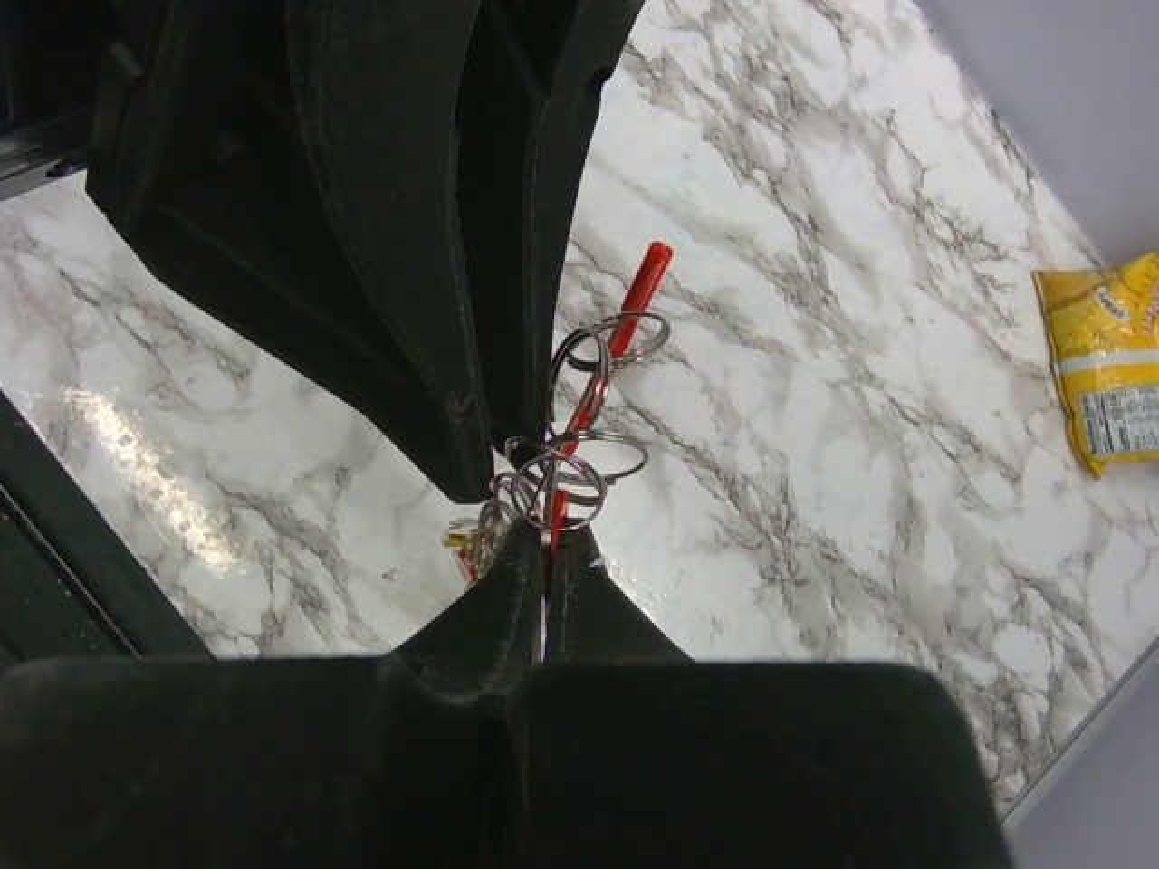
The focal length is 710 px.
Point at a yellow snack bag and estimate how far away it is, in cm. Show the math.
Location: (1100, 312)
Edge pixels: (1096, 270), (1127, 461)
Apparent size = sqrt((1127 - 1096)^2 + (461 - 270)^2) = 193 px
Physical size ≈ 14.9 cm
Distance = focal length * physical size / apparent size = 710 * 14.9 / 193 = 54.8 cm
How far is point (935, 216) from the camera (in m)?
0.558
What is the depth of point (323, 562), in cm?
44.2
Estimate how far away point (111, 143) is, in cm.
9.5
